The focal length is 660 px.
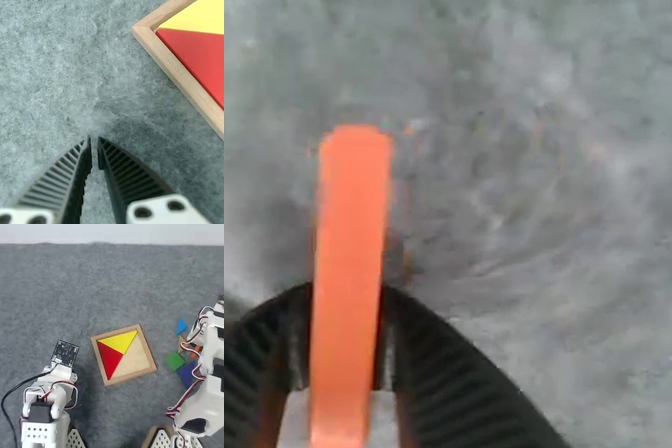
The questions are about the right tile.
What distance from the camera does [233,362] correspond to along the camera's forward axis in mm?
98

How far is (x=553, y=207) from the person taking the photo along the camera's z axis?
115mm

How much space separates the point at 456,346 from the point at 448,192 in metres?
0.025

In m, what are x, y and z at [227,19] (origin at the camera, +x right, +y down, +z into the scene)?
(-0.034, -0.032, 0.099)

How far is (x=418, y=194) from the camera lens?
11.2cm

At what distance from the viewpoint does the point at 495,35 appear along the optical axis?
103mm

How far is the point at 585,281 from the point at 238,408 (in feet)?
0.206

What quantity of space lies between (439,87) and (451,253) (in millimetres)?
29

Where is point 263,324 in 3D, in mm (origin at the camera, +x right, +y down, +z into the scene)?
(-30, 17, 107)

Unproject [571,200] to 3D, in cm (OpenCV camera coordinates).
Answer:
(2.0, -0.4, 11.5)

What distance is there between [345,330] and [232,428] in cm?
2.3

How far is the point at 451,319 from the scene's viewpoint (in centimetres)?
12.3

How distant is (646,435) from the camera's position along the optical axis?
0.442ft

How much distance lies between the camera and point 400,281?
0.391ft

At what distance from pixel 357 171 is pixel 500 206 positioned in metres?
0.029

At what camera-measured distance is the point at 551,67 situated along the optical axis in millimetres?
106

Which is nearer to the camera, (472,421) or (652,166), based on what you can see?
(472,421)

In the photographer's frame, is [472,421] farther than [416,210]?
No

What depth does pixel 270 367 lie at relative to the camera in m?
0.099

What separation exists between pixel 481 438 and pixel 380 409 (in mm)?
43
